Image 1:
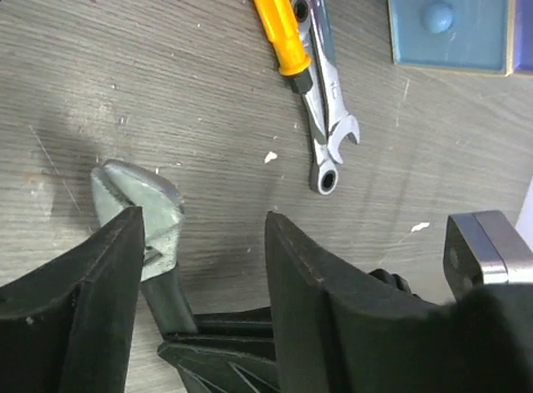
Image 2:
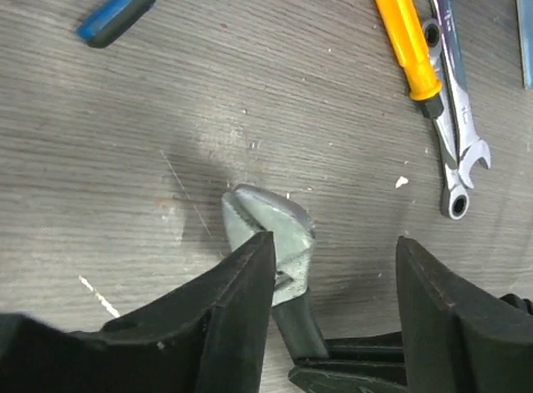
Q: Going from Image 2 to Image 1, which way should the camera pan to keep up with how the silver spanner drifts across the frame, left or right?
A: left
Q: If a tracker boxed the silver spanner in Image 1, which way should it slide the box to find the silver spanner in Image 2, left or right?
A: right
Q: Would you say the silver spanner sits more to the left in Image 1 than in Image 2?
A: yes
